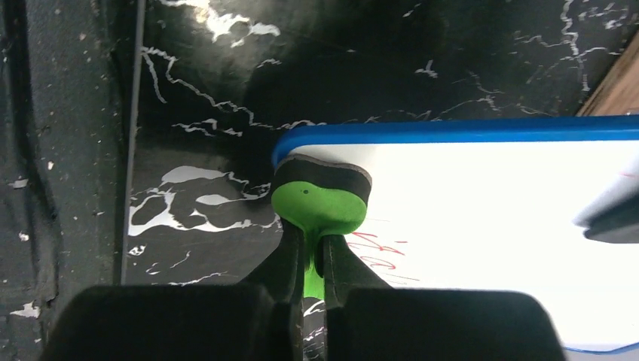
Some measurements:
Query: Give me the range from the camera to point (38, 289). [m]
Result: Roughly 0.145 m
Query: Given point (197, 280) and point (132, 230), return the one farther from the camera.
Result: Point (197, 280)
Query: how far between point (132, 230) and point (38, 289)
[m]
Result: Roughly 0.050 m
